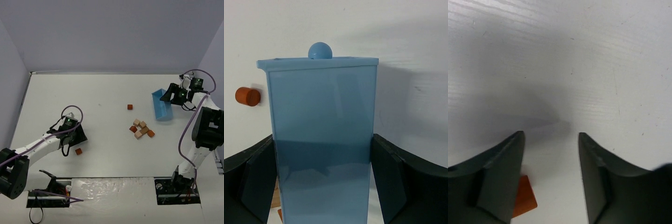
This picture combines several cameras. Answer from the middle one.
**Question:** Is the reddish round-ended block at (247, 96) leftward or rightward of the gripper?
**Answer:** Left, as far as I can tell.

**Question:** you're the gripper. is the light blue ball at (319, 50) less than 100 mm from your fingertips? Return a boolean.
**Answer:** true

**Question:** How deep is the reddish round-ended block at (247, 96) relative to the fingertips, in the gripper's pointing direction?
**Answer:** Looks like 5.0 in.

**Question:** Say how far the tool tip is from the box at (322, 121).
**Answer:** Close to 1.3 in.

